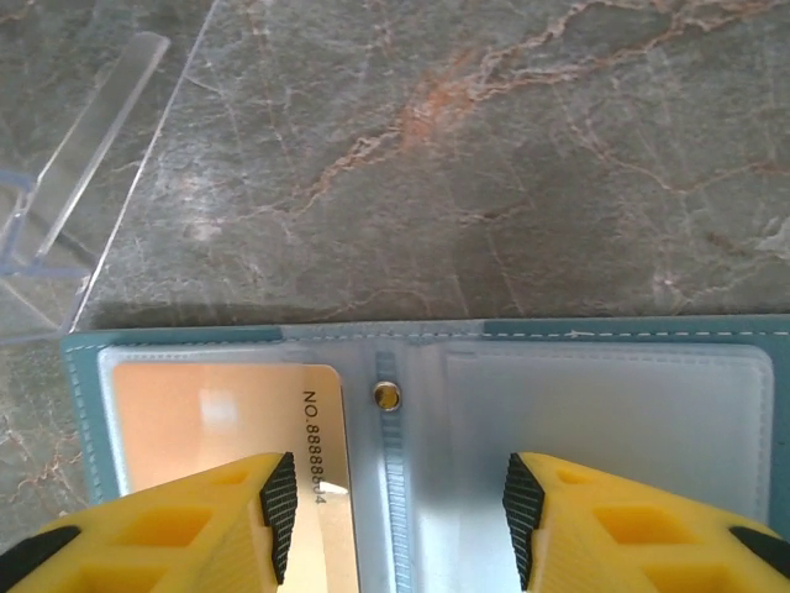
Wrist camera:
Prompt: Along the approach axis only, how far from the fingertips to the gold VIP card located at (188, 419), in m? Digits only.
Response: 0.018

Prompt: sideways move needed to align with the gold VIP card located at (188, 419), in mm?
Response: left by 49

